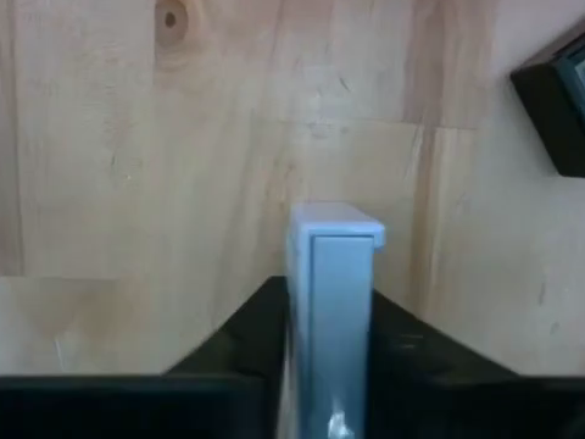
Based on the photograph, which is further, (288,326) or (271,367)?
(288,326)

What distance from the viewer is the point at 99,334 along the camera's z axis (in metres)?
0.103

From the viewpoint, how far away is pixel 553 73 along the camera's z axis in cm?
9.5

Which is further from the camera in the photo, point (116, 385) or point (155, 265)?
point (155, 265)

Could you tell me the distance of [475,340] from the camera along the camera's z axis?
118mm

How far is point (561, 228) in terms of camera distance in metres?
0.116

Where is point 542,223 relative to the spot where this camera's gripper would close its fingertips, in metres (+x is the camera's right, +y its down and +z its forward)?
(0.065, -0.019, 0.005)

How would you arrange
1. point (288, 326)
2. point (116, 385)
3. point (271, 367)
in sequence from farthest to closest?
point (288, 326) > point (271, 367) > point (116, 385)

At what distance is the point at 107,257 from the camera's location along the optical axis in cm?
10.0

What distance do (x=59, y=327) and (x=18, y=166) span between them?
0.042 metres

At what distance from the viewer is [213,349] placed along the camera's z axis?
6.5 centimetres

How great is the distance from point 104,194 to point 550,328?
5.26 inches

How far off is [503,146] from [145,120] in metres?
0.095

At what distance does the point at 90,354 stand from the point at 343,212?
7.7cm

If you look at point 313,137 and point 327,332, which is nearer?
point 327,332

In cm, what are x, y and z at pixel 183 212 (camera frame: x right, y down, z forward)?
(-2.8, -0.2, 10.1)

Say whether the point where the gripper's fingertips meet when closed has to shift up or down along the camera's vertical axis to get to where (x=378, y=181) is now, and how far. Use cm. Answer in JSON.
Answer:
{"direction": "up", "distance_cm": 3.0}

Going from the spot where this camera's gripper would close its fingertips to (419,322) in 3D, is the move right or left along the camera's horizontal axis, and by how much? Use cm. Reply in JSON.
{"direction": "right", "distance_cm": 1.8}

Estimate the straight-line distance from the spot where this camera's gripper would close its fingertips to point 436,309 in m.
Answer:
0.036

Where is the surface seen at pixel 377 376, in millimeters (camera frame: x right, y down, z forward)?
(17, 31, 78)

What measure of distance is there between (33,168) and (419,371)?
0.316 feet

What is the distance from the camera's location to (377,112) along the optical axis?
10.3cm

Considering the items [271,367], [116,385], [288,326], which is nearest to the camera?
[116,385]

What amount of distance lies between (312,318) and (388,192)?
1.81 inches

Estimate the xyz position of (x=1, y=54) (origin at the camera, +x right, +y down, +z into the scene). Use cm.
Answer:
(-6.8, -3.9, 8.9)

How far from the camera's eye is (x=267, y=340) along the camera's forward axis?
0.069 metres

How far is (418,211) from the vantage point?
4.29 inches
